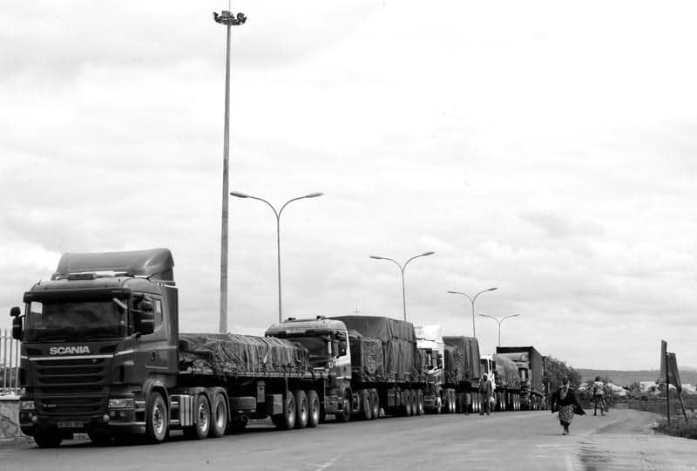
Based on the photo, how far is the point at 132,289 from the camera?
21.5m

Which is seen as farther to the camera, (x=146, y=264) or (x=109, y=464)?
(x=146, y=264)

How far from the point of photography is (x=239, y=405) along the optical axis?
87.9 ft

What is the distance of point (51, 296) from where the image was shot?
21172 mm

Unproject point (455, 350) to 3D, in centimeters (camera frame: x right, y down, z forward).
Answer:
(477, 512, 5128)

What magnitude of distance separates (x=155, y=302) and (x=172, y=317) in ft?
3.37

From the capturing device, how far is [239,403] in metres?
26.8

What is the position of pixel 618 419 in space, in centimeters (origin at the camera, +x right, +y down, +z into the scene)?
(905, 616, 3853)

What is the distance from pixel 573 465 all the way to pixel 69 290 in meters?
10.1

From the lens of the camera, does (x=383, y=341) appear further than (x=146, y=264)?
Yes

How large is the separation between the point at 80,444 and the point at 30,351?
124 inches

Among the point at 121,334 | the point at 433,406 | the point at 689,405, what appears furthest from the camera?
the point at 689,405

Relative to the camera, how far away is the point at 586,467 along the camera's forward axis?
49.6 ft

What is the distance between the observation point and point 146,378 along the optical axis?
21766mm

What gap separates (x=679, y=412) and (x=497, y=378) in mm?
15346

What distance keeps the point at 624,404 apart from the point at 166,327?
61.5m

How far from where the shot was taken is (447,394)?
50.2 meters

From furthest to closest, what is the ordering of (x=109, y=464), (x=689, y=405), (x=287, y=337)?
(x=689, y=405)
(x=287, y=337)
(x=109, y=464)

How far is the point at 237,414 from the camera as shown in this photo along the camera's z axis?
2725cm

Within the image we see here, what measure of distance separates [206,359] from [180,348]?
923mm

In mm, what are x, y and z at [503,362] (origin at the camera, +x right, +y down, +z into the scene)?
(8128, 6663, 60312)

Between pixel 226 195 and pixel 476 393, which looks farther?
pixel 476 393

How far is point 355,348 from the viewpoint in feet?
120
